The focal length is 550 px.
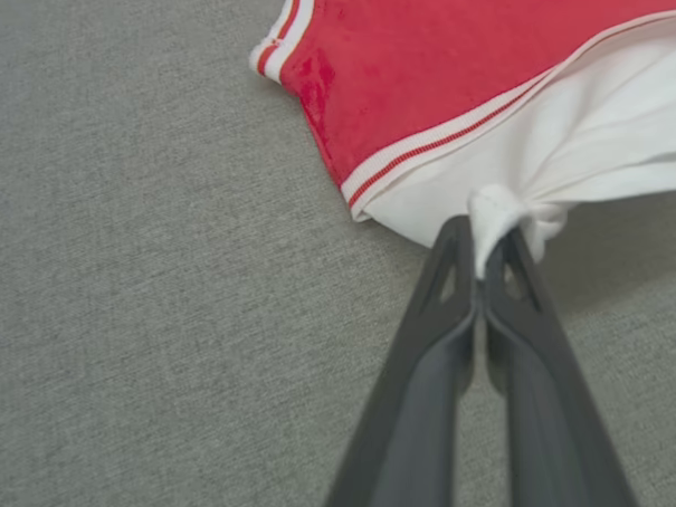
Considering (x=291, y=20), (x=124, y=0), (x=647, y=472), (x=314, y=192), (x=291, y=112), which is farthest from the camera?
(x=124, y=0)

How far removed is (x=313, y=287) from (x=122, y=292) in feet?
0.213

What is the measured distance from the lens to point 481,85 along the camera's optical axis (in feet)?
0.653

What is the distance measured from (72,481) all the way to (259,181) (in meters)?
0.107

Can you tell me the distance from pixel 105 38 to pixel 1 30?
6.8cm

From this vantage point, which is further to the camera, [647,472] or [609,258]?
[609,258]

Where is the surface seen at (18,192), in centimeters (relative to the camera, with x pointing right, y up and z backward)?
(-12.1, 2.5, -23.8)

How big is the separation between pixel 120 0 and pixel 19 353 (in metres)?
0.188

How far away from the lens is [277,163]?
0.704 ft

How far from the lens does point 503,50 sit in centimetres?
20.5

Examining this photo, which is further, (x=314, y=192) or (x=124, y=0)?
(x=124, y=0)

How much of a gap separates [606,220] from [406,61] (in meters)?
0.103

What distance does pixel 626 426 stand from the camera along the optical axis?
0.150 metres

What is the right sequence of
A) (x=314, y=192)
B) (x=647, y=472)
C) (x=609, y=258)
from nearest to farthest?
(x=647, y=472)
(x=609, y=258)
(x=314, y=192)

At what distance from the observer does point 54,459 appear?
18.3 centimetres

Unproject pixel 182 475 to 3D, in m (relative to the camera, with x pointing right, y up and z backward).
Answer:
(-0.042, -0.062, -0.173)

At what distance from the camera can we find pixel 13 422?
0.628 feet

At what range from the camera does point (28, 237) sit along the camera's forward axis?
0.738ft

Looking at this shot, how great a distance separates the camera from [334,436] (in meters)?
0.167

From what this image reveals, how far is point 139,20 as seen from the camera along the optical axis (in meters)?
0.282

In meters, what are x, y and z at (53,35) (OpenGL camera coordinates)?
(-0.140, 0.109, -0.294)

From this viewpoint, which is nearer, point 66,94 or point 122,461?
point 122,461
